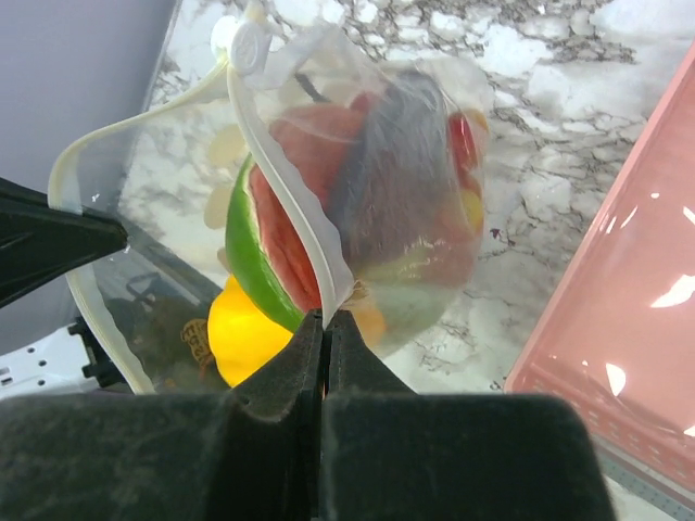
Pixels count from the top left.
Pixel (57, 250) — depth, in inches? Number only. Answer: 7.5
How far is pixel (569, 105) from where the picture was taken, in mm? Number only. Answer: 357
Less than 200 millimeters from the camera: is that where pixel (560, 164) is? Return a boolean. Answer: false
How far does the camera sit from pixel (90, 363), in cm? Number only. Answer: 41.9
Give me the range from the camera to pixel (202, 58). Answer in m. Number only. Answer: 0.557
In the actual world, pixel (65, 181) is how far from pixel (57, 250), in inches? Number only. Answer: 1.2
